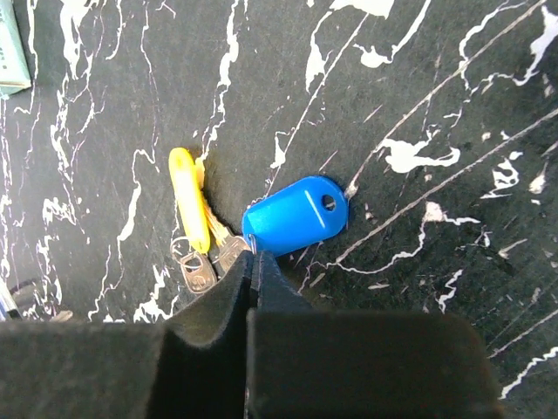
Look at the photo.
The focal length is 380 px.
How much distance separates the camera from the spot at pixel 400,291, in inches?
The estimated depth of the spot at pixel 400,291 from the camera is 4.7 in.
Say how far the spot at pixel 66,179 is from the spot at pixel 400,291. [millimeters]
distance from the spot at pixel 66,179 to the spot at pixel 400,291 is roughly 241 mm
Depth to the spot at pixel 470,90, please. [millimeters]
In this image, the depth of the spot at pixel 470,90 is roughly 96 mm.
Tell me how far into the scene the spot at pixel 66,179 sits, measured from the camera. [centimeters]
The range from the camera to the spot at pixel 66,179 is 26.3 cm.
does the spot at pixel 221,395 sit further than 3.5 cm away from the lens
Yes
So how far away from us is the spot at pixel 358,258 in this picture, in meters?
The distance from the camera to the spot at pixel 358,258 is 0.127 m.
